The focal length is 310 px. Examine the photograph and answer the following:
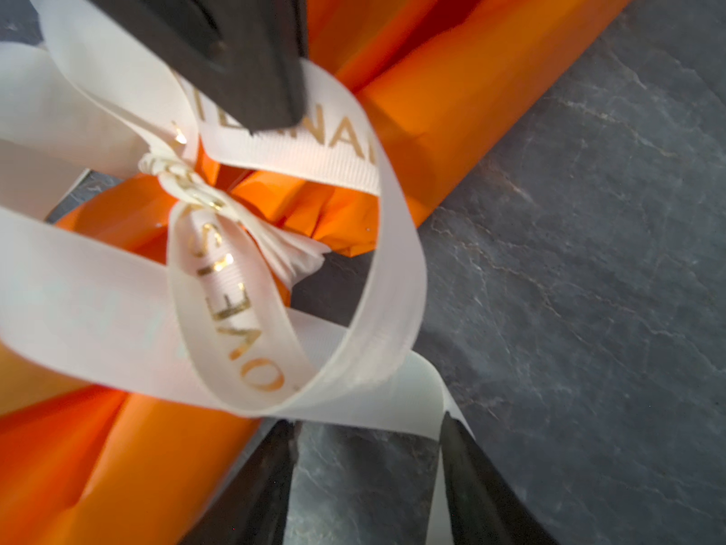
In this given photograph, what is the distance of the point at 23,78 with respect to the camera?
0.272 ft

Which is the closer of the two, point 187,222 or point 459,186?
point 187,222

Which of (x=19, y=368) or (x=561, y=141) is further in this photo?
(x=561, y=141)

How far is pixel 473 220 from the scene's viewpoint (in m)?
0.134

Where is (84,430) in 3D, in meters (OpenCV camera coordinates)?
(-0.064, 0.034, 0.072)

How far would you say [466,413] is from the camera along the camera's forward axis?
0.406 ft

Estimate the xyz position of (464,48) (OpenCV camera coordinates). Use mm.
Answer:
(25, -52, 73)

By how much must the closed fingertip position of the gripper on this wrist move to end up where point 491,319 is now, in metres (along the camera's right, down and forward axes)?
(0.054, -0.029, 0.032)

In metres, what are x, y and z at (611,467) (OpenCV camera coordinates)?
(0.097, 0.071, 0.120)

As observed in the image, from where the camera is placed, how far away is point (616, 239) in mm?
131

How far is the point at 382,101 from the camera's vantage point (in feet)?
0.236

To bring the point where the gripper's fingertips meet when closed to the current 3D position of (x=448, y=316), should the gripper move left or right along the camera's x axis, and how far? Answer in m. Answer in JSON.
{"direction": "right", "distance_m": 0.036}

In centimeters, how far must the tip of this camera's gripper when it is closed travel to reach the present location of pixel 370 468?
3.6

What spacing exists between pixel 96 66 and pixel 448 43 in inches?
3.64

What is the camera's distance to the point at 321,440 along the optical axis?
0.406 ft

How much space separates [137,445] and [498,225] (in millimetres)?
138

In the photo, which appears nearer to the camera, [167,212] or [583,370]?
[167,212]

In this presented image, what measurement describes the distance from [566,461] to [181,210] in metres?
0.156

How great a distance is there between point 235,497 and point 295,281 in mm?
48

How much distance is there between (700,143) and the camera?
5.37 inches

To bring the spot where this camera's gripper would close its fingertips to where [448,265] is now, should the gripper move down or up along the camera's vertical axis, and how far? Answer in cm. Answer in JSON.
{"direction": "up", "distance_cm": 5.0}

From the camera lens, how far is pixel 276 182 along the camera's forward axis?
7.8 centimetres

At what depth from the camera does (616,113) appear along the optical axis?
0.456ft

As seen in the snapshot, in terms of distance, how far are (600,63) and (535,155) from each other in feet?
0.188

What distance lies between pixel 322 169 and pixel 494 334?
0.321ft
